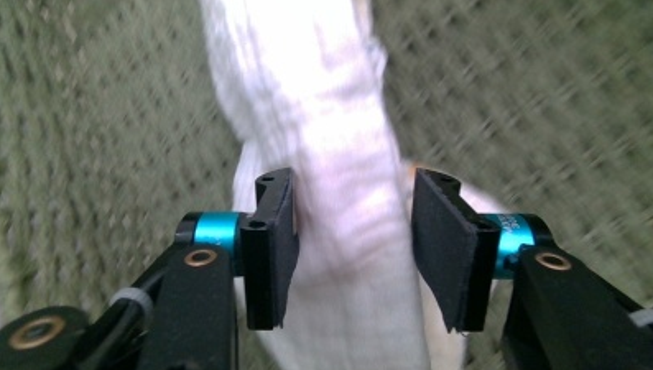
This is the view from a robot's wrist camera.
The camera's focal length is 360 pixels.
Need the camera-distance difference: point (x=92, y=163) minus point (x=512, y=45).
Roughly 0.033m.
Need the camera-distance difference: point (x=507, y=109) minus point (x=535, y=285).
Roughly 0.073m.
Need the camera-distance difference: point (x=537, y=20) minus point (x=221, y=239).
Roughly 0.055m.
Please report the distance between the lens and point (x=433, y=147).
Roughly 0.143m.
What's the spatial distance between point (x=221, y=239) and point (x=512, y=45)?
Roughly 0.128m.
Estimate how far point (x=92, y=163) lies from point (x=535, y=285) in the physical scene.
Roughly 0.184m.
